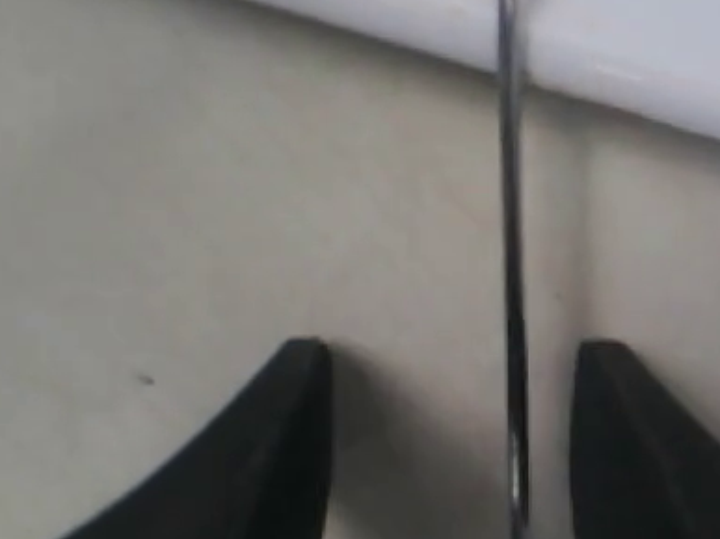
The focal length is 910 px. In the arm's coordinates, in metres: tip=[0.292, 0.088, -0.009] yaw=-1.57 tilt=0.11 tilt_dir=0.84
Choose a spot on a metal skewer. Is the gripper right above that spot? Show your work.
Metal skewer: pixel (510, 62)
Spot straight below the gripper: (458, 391)
Offset right in the picture ≈ 0.005 m
Offset up in the picture ≈ 0.046 m
Picture right, in the arm's axes = (cos(yaw), sin(yaw)) = (cos(-1.57), sin(-1.57)) = (0.001, -1.000)
Picture up, in the arm's axes = (-sin(yaw), cos(yaw)) = (1.000, 0.001)
Move = offset right · picture right + offset up · picture up = 0.005 · (0.001, -1.000) + 0.046 · (1.000, 0.001) = (0.046, -0.005) m
Goal = tip + move = (0.292, 0.088) + (0.046, -0.005) = (0.338, 0.083) m
Length of the move = √(0.046² + (-0.005)²) = 0.046 m
Lined up (within 0.02 m)? 0.046 ≥ 0.02, so no
